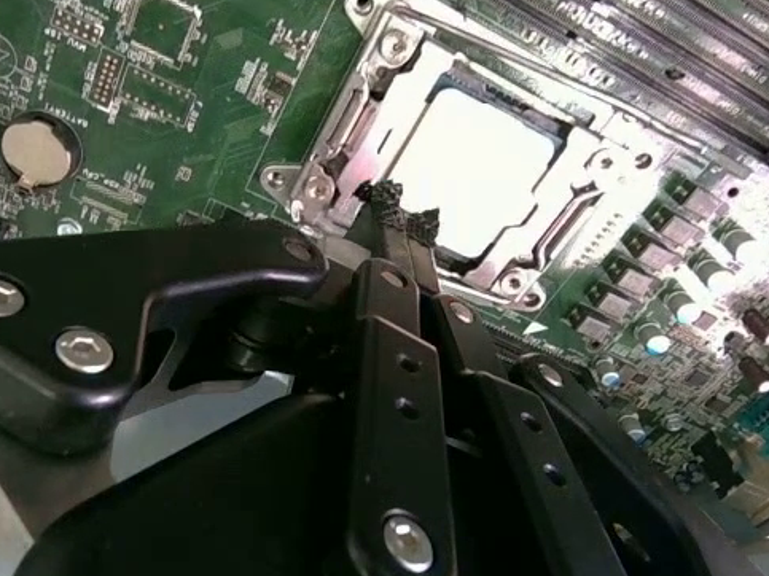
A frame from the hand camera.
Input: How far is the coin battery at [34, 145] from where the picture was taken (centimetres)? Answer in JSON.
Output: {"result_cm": 18.1}
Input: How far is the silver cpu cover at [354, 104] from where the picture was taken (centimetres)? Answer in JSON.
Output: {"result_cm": 17.3}
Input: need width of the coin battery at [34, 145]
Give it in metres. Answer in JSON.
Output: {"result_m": 0.023}
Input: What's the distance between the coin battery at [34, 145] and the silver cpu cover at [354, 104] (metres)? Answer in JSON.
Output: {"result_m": 0.093}
